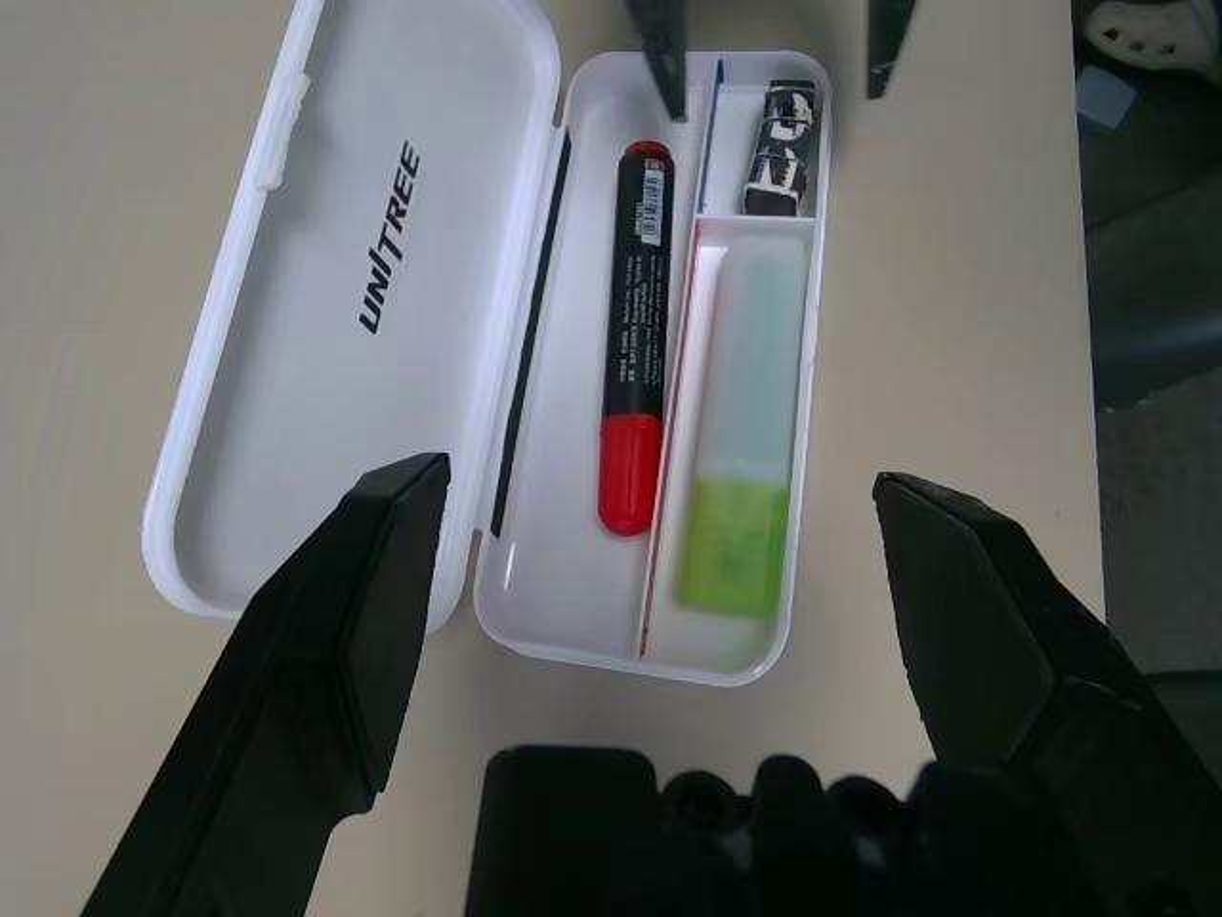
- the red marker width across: 17 millimeters
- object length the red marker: 126 millimeters
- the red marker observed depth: 215 millimeters
